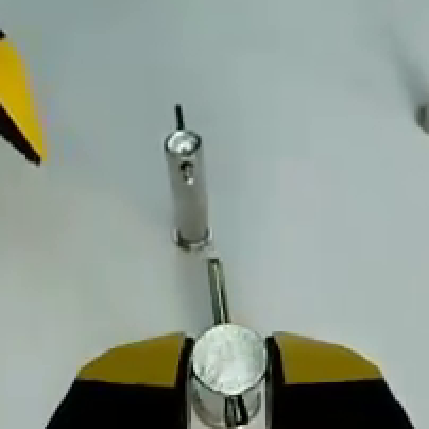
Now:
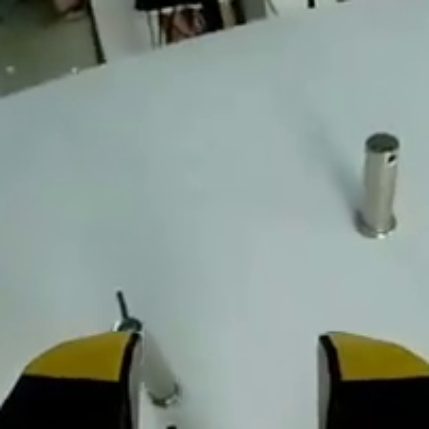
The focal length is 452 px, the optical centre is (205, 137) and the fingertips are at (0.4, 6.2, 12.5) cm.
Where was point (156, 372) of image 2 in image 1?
[203, 208]
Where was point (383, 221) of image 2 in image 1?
out of view
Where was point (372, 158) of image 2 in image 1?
out of view
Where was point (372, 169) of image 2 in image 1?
out of view
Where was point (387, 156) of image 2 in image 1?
out of view
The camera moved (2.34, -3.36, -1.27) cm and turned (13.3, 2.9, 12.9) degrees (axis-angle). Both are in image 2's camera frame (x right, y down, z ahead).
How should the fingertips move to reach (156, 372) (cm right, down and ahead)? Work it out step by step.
In image 1: (203, 208)
Lens distortion: too large to triangulate
Depth ≈ 18.3 cm
Right of the camera ≈ -2.2 cm
Down from the camera ≈ 10.6 cm
From the fingertips = (right, down, depth) − fingertips = (-2.2, 10.6, 18.3) − (0.4, 6.2, 12.5) = (-2.6, 4.4, 5.8) cm
Between the fingers? no
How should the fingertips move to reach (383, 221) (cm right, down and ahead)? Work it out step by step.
In image 1: out of view, so can't triangulate
Depth ≈ 25.6 cm
Right of the camera ≈ 10.8 cm
Down from the camera ≈ 5.1 cm
From the fingertips = (right, down, depth) − fingertips = (10.8, 5.1, 25.6) − (0.4, 6.2, 12.5) = (10.4, -1.1, 13.1) cm
Between the fingers? no
